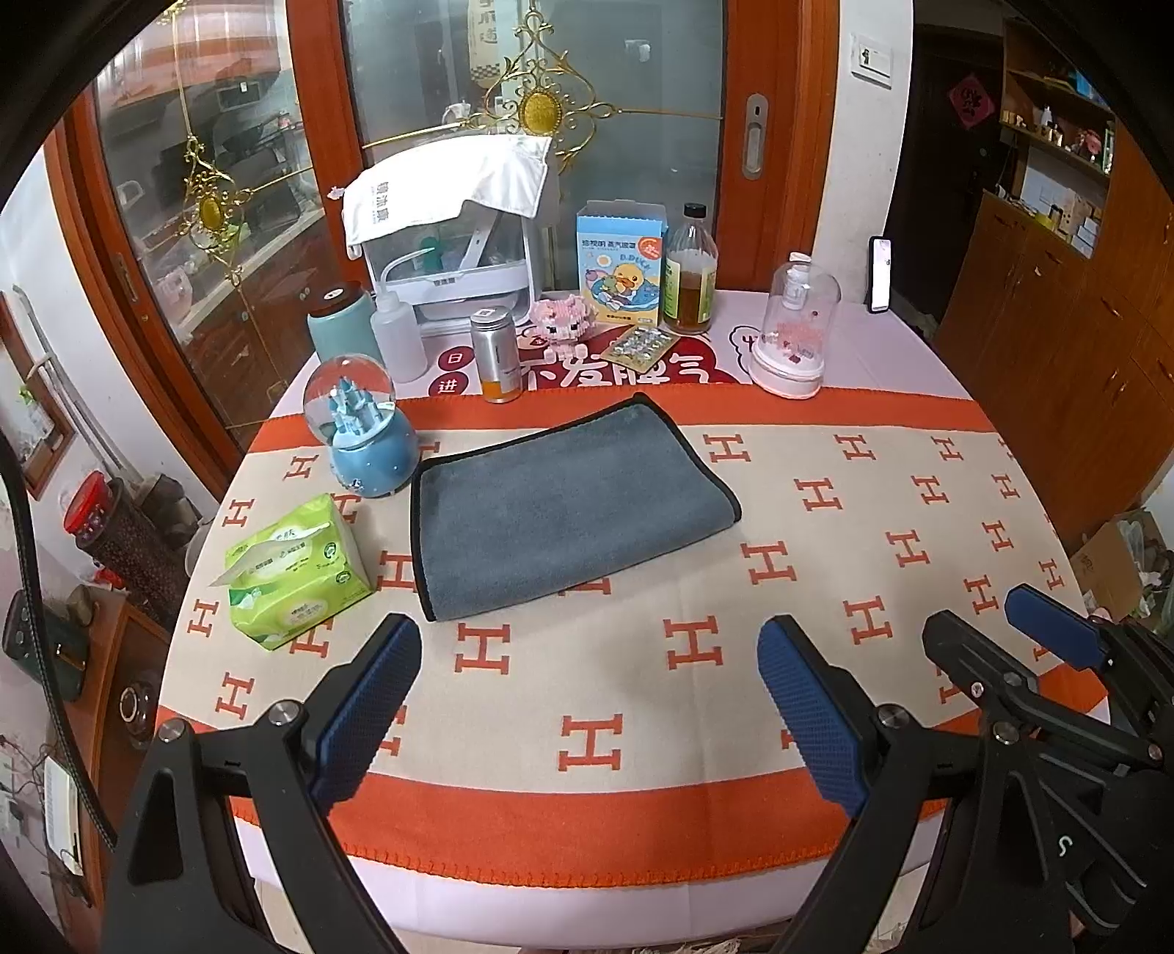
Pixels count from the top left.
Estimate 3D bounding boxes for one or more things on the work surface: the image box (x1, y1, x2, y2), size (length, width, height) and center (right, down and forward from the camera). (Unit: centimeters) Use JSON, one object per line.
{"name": "green tissue pack", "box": [213, 494, 372, 650], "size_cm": [14.5, 9.7, 9.3], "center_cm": [-26.8, 8.4, 33.8]}
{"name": "gray towel", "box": [411, 393, 741, 621], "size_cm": [28.7, 18.4, 3.0], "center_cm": [-2.5, 1.9, 42.7]}

